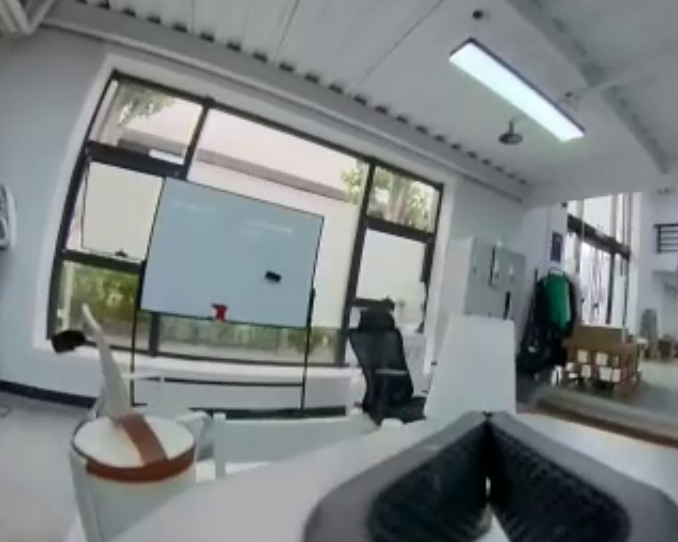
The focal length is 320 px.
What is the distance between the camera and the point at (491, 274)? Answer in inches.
125.8 in
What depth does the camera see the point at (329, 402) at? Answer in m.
3.107 m
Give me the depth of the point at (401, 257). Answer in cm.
367.0 cm
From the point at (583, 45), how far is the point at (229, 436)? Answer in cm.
260.8 cm
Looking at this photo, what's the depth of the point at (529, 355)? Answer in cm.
344.4 cm
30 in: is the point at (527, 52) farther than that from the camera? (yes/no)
yes
